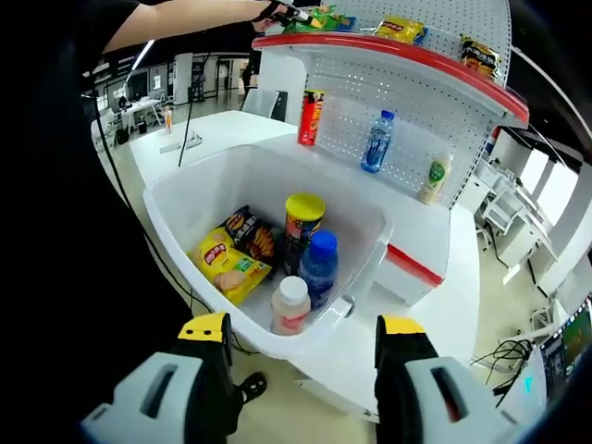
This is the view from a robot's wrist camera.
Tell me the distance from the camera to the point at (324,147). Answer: approx. 69.8 cm
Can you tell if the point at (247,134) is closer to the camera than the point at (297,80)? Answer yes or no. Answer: yes
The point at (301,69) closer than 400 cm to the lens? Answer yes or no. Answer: yes
